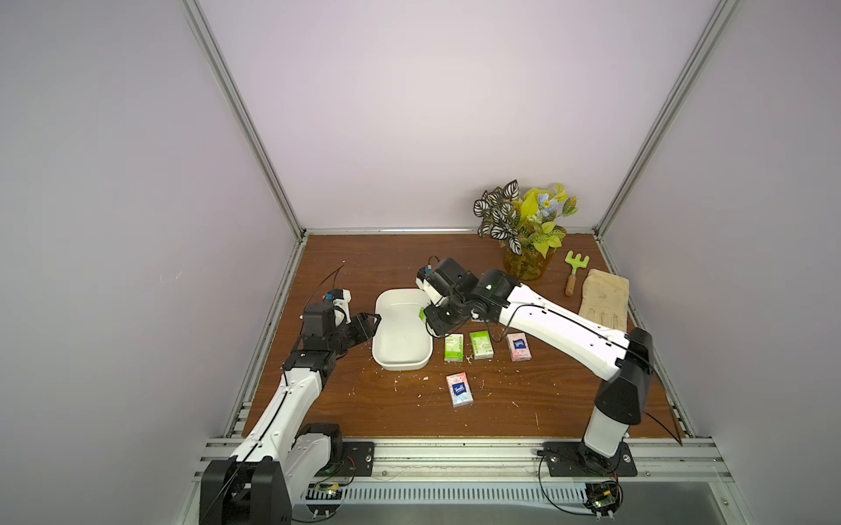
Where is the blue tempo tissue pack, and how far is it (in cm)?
(461, 392), 82.5 cm
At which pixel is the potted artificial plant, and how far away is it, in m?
(528, 229), 0.932 m
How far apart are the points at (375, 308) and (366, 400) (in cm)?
25.2
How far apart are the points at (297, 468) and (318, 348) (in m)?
0.207
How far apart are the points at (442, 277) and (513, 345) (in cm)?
44.5
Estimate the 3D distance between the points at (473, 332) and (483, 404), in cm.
19.2
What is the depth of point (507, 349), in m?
0.926
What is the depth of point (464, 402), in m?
0.814
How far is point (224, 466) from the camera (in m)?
0.410
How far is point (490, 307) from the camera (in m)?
0.512
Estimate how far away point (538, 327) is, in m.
0.490
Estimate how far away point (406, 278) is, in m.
1.104
